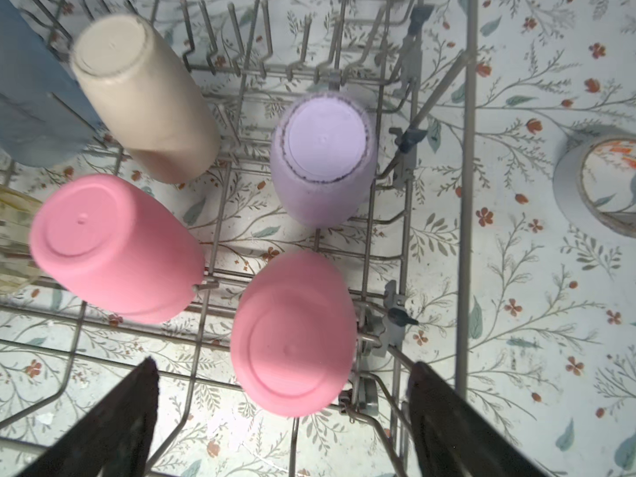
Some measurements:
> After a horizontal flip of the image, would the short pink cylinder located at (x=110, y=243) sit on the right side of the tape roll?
yes
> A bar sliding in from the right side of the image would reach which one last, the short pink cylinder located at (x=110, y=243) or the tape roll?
the short pink cylinder
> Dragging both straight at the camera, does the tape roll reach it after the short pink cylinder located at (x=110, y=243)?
yes
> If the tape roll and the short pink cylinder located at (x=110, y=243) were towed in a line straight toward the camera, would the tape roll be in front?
no
